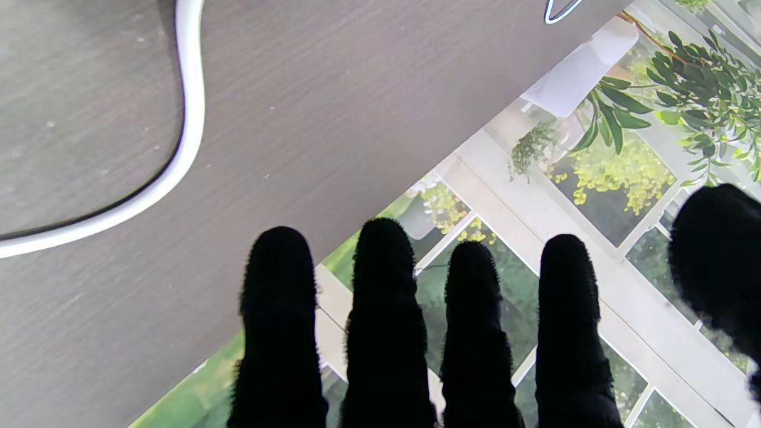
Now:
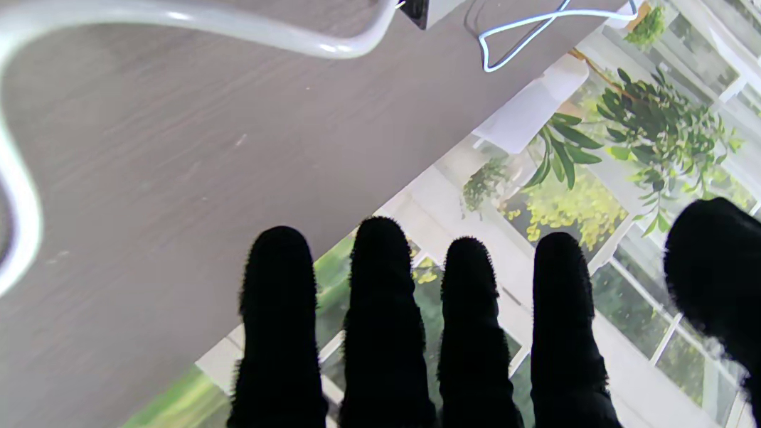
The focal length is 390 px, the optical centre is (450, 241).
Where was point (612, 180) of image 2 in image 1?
[661, 145]
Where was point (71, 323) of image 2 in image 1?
[195, 244]
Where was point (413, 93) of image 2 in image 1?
[478, 46]
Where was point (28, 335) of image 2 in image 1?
[166, 248]
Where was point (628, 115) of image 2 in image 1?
[679, 79]
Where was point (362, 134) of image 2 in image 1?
[430, 85]
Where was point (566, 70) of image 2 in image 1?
[615, 33]
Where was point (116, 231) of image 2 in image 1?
[240, 157]
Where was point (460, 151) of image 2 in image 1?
[508, 115]
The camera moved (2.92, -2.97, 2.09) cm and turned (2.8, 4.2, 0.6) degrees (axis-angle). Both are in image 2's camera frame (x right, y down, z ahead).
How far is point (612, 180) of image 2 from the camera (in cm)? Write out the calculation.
Match in image 1: (661, 145)
Lens distortion: small
Without the rotation = (661, 145) rotated by (-2.8, -4.2, -0.6) degrees = (623, 166)
Shift in y = 166 - 180 = -14 px
Pixels from centre = 166 - 241 = -75 px
Depth = (focal length * move down - pixels from centre * move ahead) / shift = (390 * (-2.97) - (-75) * 2.09) / (-14) = (-1158.3 - (-156.75)) / (-14) = -1001.55 / (-14) = 71.5 cm
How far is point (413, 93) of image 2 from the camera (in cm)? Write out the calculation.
Match in image 1: (478, 46)
Lens distortion: small
Without the rotation = (478, 46) rotated by (-2.8, -4.2, -0.6) degrees = (447, 70)
Shift in x = 447 - 413 = 34 px
Pixels from centre = 447 - 450 = -3 px
Depth = (focal length * move right - pixels from centre * move ahead) / shift = (390 * 2.92 - (-3) * 2.09) / 34 = (1138.8 - (-6.27)) / 34 = 1145.07 / 34 = 33.7 cm
